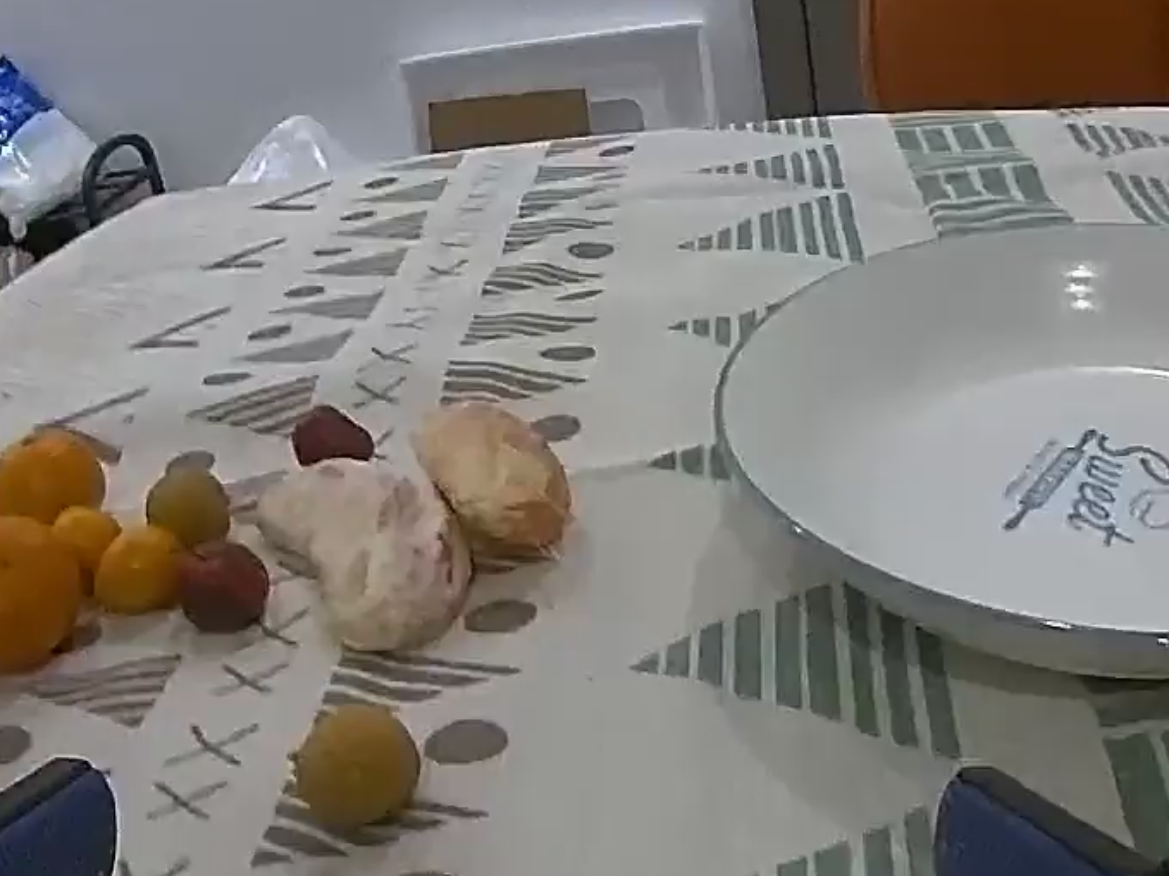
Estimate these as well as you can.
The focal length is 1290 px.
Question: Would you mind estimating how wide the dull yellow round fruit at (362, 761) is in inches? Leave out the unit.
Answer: 1.0

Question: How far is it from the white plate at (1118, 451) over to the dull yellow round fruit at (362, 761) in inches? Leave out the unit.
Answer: 8.5

